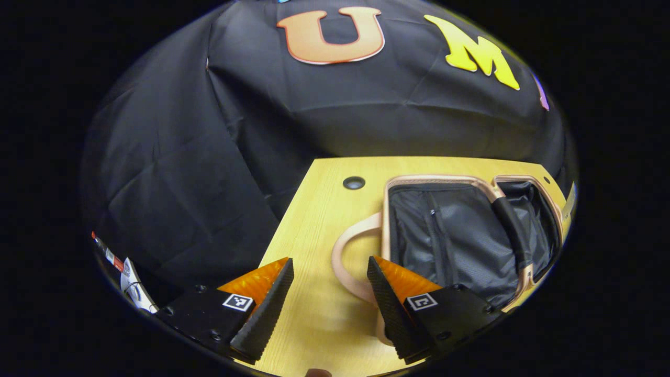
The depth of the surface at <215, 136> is 371 mm.
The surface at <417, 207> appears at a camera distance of 234 mm.
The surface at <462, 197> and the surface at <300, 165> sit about 473 mm from each other.
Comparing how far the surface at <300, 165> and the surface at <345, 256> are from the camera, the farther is the surface at <300, 165>.
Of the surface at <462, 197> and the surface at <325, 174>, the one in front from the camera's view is the surface at <462, 197>.
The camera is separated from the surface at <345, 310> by 151 mm.
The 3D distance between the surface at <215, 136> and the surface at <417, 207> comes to 536 mm.
